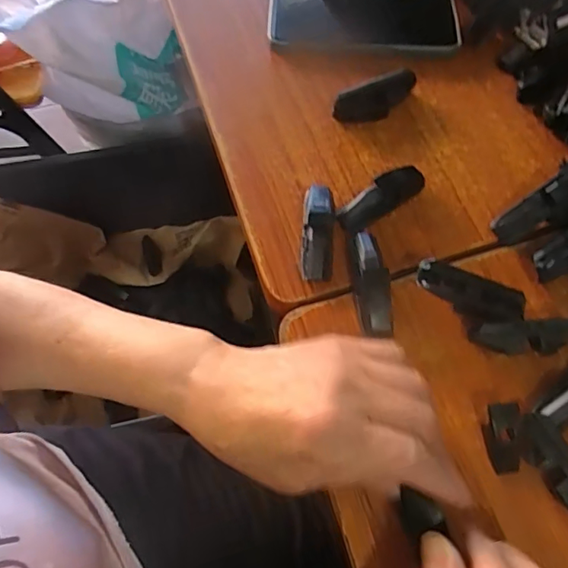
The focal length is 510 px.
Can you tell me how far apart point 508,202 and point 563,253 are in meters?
0.058

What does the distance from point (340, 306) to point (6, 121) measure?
2.350 feet

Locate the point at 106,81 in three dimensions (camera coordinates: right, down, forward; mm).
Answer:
(-227, -259, 663)

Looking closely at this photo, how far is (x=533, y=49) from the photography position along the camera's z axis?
41.5 centimetres

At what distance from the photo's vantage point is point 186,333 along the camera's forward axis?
310mm

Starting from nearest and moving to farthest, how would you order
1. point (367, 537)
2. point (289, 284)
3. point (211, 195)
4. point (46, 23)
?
point (367, 537), point (289, 284), point (46, 23), point (211, 195)

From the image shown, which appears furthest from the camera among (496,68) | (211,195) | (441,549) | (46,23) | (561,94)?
(211,195)

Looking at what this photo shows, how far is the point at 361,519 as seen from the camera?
0.285m

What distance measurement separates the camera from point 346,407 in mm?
244

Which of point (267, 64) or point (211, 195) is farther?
point (211, 195)

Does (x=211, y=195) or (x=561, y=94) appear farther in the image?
(x=211, y=195)

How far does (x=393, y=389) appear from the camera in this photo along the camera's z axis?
0.859 feet

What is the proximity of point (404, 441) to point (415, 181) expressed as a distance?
0.676ft

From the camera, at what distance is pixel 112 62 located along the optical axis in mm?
745

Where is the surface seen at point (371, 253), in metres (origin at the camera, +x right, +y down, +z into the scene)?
(0.058, -0.020, 0.335)

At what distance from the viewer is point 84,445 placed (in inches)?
16.24

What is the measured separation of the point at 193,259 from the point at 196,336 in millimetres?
666

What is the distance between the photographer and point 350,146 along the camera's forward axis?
403 millimetres

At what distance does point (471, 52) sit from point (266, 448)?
38.4 centimetres

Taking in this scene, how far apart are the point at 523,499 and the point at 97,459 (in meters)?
0.308

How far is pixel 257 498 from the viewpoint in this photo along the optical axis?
42.1 centimetres

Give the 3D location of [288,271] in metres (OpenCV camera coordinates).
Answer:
(0.004, -0.009, 0.350)

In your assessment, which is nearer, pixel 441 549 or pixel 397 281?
pixel 441 549
